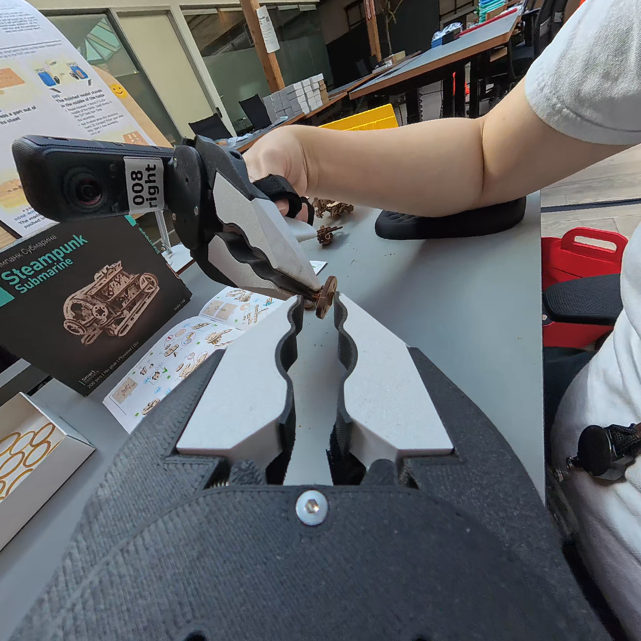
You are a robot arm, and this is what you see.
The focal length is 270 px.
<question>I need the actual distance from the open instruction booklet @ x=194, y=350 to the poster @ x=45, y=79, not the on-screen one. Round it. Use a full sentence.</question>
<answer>Going straight from the open instruction booklet @ x=194, y=350 to the poster @ x=45, y=79 covers 51 cm.</answer>
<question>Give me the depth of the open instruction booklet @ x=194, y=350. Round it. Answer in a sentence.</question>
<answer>The distance from the camera to the open instruction booklet @ x=194, y=350 comes out to 32 cm.</answer>
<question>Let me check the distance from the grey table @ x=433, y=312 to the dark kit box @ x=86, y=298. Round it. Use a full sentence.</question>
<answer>The vector from the grey table @ x=433, y=312 to the dark kit box @ x=86, y=298 has a length of 40 cm.</answer>
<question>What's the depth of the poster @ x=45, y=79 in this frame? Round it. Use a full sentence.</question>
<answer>The distance from the camera to the poster @ x=45, y=79 is 42 cm.</answer>
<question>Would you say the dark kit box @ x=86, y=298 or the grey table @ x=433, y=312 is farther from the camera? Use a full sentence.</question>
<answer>Ranking the dark kit box @ x=86, y=298 and the grey table @ x=433, y=312 by depth, the farther comes out as the dark kit box.</answer>
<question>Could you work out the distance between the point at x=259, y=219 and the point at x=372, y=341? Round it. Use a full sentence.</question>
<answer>The point at x=259, y=219 and the point at x=372, y=341 sit about 10 cm from each other.</answer>
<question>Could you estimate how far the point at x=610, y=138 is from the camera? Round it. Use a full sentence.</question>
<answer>Seen from the camera, the point at x=610, y=138 lies at a depth of 21 cm.</answer>
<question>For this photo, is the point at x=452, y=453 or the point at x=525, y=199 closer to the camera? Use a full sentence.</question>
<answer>From the camera's viewpoint, the closer of the point at x=452, y=453 and the point at x=525, y=199 is the point at x=452, y=453.</answer>
